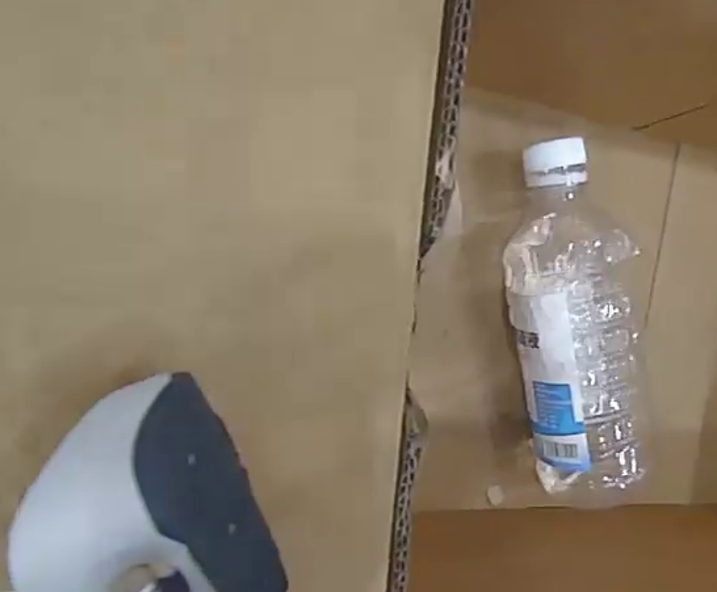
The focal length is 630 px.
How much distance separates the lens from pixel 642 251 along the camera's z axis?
36.7 centimetres

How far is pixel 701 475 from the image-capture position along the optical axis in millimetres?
381

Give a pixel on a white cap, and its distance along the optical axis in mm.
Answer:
(557, 159), 315 mm

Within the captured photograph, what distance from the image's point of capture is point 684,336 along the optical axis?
1.231 feet

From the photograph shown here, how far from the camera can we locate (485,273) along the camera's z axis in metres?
0.347

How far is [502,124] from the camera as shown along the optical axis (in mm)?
344

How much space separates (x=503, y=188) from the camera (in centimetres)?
34.5

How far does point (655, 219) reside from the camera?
1.208ft

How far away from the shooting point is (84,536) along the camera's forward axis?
91 millimetres
